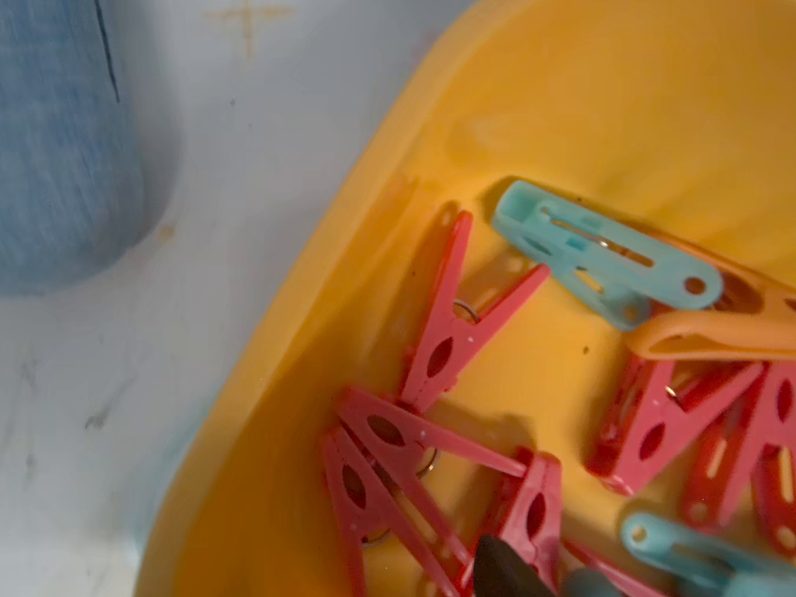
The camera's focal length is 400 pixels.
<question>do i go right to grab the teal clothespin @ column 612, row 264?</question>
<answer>Yes.</answer>
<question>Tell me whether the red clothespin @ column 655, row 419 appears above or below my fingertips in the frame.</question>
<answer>Above.</answer>
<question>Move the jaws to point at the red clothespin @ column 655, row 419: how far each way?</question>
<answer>9.2 cm to the right; 1.1 cm up.</answer>
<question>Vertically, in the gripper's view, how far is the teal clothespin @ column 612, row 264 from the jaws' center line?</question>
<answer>5.0 cm up.</answer>
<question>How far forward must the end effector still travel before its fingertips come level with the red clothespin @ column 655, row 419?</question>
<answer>3.0 cm.</answer>
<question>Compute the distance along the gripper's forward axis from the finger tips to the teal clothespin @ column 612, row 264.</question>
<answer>4.6 cm.</answer>
